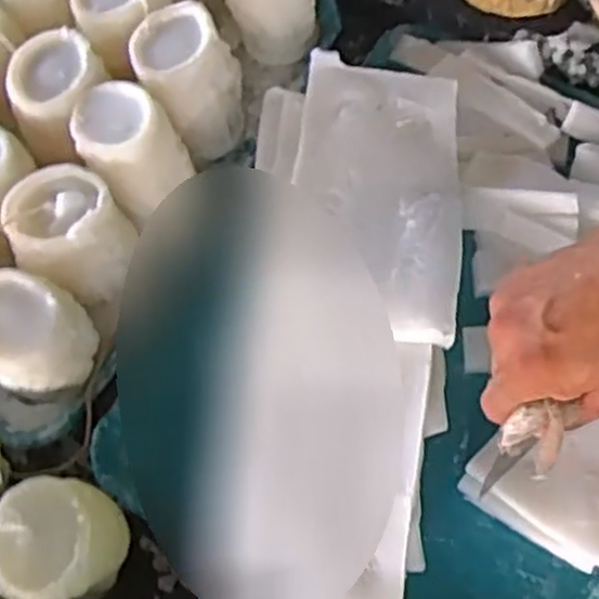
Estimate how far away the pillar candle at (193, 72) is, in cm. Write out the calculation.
Edges: (151, 13), (235, 149)
Actual span ≈ 11.9 cm
Span in the image = √((235 − 151)² + (149 − 13)²) = 160 px
Focal length ≈ 820 px
Depth = focal length × actual span ÷ span in the image = 820 × 11.9 ÷ 160 = 61.0 cm
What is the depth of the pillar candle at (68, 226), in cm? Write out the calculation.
Edges: (7, 193), (129, 263)
Actual span ≈ 9.5 cm
Span in the image = √((129 − 7)² + (263 − 193)²) = 141 px
Depth = focal length × actual span ÷ span in the image = 820 × 9.5 ÷ 141 = 55.2 cm
